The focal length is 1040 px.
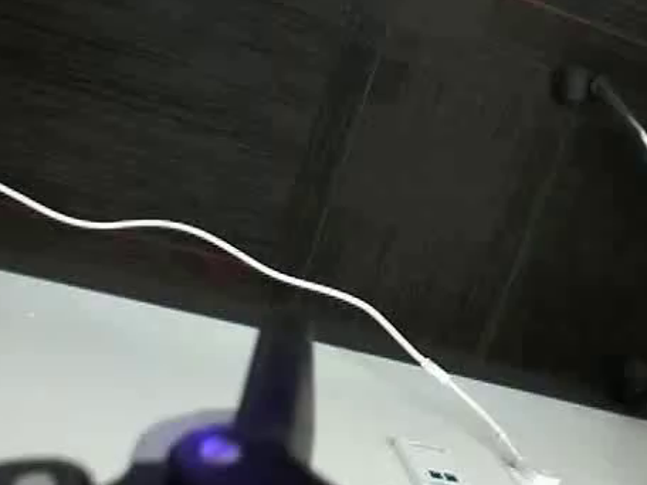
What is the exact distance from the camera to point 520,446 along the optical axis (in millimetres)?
1352

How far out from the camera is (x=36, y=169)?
1.455 m

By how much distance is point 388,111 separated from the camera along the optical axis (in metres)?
1.532

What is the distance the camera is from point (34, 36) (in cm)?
141.2

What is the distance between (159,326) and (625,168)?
0.772 metres

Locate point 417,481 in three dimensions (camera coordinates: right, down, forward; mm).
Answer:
(103, 259, 1125)

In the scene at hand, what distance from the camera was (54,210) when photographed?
1.474 metres

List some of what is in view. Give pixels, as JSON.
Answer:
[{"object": "white cable", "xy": [102, 223]}]

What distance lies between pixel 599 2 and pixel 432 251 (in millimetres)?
457

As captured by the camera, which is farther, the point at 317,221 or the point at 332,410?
the point at 317,221

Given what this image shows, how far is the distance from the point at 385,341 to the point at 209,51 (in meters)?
0.506

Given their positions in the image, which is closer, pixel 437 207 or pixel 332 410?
pixel 332 410

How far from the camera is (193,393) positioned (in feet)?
3.938

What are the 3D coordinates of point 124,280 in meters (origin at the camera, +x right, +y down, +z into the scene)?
(-0.280, 0.053, 1.497)

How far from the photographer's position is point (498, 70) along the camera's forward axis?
154.8cm

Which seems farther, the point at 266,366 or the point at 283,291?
the point at 283,291

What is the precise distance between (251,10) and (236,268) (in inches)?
14.67

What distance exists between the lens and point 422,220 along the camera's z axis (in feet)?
5.195
